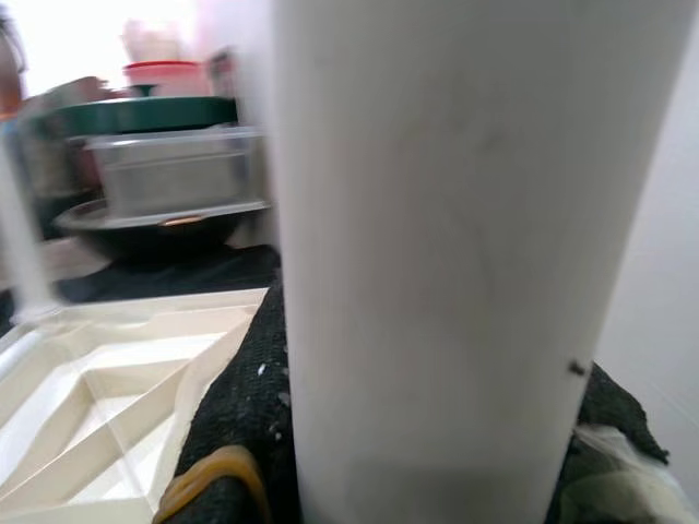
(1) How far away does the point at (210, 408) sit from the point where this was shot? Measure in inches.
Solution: Approximately 2.5 in.
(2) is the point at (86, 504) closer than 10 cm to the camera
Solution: no
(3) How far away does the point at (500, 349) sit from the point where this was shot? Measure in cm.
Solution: 5.6 cm from the camera.
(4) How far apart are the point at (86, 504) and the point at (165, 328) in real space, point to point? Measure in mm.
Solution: Looks like 262 mm.
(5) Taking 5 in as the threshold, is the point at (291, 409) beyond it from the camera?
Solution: no
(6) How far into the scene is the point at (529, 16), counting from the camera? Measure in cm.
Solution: I'd say 4.4 cm.
